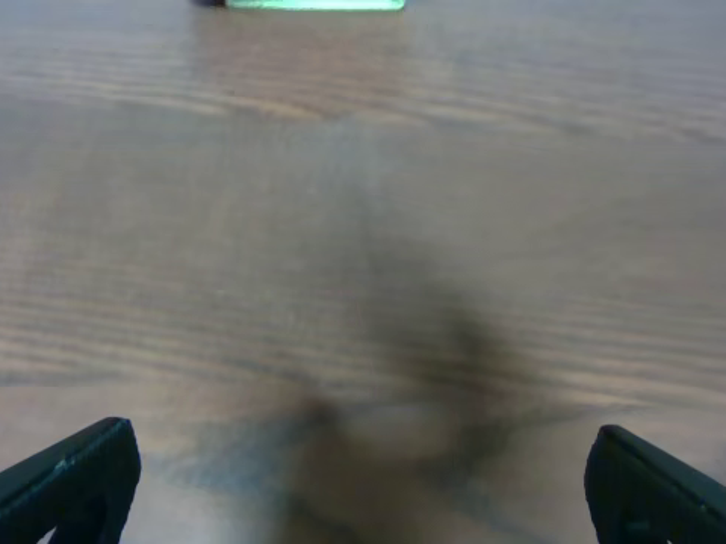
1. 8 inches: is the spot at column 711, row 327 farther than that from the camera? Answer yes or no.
yes
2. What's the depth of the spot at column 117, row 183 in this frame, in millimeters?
approximately 287 millimeters
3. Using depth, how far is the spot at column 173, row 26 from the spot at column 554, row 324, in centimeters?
approximately 34.2 centimeters
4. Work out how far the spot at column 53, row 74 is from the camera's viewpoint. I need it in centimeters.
approximately 33.6 centimeters
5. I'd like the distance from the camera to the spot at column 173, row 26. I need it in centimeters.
approximately 36.8 centimeters
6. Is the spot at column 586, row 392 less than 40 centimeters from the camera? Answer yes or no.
yes
